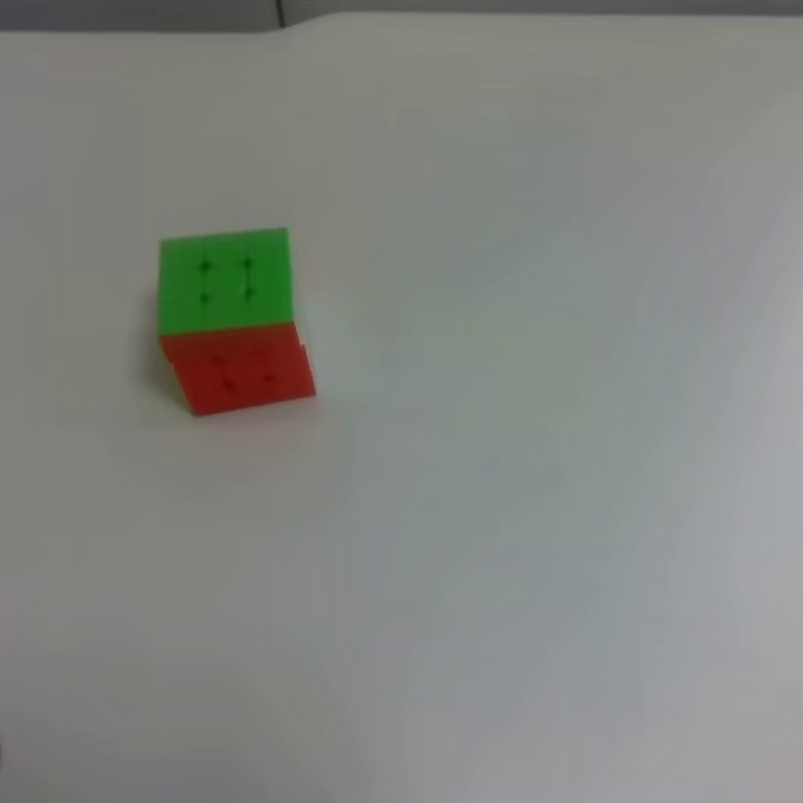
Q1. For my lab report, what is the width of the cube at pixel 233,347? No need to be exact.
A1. Approximately 2 inches

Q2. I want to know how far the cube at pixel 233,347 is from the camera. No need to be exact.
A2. Approximately 16 inches

